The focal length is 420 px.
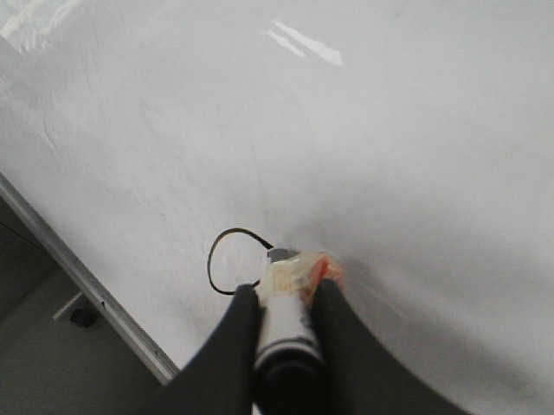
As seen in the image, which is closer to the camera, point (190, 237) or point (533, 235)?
point (533, 235)

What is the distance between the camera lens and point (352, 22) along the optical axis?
0.168 m

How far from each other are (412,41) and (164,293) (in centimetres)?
21.2

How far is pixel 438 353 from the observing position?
0.175 metres

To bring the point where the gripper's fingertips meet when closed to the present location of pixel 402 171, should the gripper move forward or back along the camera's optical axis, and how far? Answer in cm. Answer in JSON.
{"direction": "forward", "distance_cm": 5.1}

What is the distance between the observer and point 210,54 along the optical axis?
214 mm

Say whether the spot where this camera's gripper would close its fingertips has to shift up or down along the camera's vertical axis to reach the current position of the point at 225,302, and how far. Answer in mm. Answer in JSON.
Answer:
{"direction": "down", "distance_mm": 28}

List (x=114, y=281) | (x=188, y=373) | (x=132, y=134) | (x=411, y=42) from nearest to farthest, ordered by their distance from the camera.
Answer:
(x=188, y=373)
(x=411, y=42)
(x=132, y=134)
(x=114, y=281)

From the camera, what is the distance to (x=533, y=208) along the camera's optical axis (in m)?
0.144

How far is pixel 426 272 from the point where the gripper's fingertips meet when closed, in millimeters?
79

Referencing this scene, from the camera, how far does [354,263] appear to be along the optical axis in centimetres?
19.0

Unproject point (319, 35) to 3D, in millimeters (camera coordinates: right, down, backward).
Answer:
(16, -68, -177)

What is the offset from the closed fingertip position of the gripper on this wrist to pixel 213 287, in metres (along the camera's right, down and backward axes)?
(-0.040, 0.020, -0.130)

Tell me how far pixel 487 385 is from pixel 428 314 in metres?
0.033

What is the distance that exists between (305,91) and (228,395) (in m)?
0.145

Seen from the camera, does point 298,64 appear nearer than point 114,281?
Yes

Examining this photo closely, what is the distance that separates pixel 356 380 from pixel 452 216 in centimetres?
10.8

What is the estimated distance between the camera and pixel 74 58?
28.8 cm

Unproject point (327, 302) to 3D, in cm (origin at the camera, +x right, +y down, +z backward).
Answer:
(1.1, 2.4, -9.7)

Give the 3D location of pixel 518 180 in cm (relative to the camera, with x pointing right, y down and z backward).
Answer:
(8.1, -0.6, -14.5)

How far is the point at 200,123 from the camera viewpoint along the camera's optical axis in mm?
228

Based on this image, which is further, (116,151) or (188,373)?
(116,151)

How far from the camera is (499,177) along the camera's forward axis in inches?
5.85

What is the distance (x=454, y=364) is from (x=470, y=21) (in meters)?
0.130

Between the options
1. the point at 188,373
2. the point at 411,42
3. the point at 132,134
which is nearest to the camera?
the point at 188,373

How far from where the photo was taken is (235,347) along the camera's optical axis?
0.080m

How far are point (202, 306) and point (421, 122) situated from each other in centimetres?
16.9
